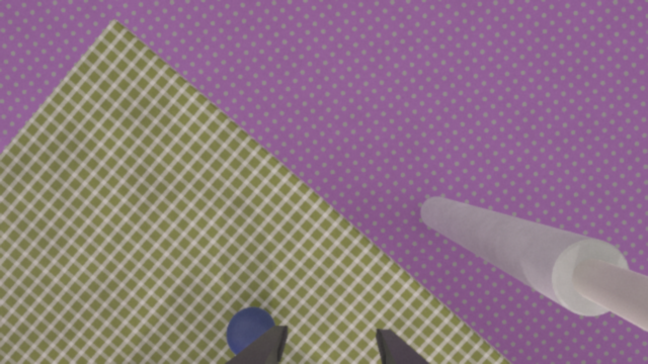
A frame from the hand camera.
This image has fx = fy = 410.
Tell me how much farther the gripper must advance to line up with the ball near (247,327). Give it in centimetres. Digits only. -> 28.6
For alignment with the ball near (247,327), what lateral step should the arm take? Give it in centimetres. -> left 9.4
